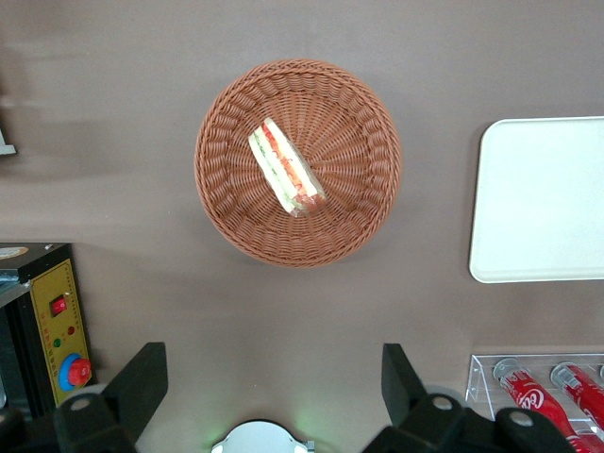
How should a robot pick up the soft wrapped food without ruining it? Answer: Grip it gently by its sides so the bread and filling don't get squashed.
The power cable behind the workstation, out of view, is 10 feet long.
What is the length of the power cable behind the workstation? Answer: 10 feet
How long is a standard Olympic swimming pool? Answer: 50 metres
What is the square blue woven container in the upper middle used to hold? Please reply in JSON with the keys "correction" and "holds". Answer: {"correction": "The woven container is round and brown, not square and blue", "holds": "a sandwich"}
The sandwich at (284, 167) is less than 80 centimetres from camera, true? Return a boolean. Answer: true
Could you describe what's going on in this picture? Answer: A camera looks down on a plain greyish surface with a round wicker basket holding a sandwich and a white tray off to the right. Red bottles lie in a clear container at the lower right, and a black and yellow box with a red button stands at the left. Dark gripper parts reach in from the bottom edge.
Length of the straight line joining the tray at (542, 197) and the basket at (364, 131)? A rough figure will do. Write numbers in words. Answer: thirty-one centimetres
